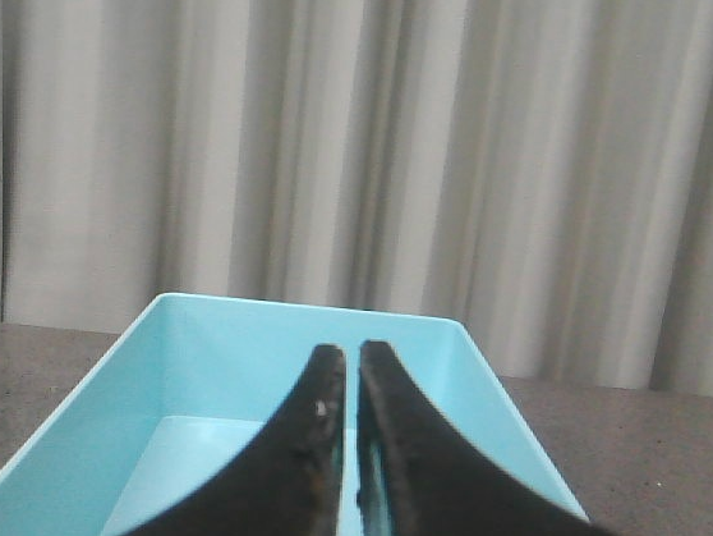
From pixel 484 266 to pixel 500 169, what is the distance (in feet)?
0.36

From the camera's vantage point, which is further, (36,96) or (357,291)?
(357,291)

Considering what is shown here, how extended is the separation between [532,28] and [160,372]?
0.49 meters

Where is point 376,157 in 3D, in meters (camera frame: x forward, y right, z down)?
(0.676, 0.021, -0.119)

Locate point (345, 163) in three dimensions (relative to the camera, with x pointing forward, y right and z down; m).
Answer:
(0.647, -0.011, -0.109)

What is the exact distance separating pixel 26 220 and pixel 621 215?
62.6 cm

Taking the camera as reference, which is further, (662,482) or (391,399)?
(662,482)

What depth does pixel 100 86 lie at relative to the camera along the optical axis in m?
0.60

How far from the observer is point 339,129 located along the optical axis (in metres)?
0.64

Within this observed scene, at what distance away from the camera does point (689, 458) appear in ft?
1.91

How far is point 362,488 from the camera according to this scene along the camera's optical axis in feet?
0.35

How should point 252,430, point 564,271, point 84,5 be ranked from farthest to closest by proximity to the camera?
point 564,271 > point 84,5 > point 252,430

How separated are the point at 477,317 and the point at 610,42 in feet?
1.06

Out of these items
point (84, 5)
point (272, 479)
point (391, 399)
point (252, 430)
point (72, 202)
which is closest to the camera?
point (272, 479)

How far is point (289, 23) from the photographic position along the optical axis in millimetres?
644

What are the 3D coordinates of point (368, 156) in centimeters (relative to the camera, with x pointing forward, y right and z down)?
(67.0, 1.3, -11.9)

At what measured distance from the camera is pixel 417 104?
649 millimetres

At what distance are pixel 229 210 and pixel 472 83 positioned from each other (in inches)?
11.12

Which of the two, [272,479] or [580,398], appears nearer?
[272,479]

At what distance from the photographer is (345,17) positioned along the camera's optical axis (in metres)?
0.62

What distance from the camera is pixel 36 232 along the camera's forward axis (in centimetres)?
64.2

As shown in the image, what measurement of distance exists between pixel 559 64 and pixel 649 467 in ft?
1.27

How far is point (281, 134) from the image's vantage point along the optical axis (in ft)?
2.20
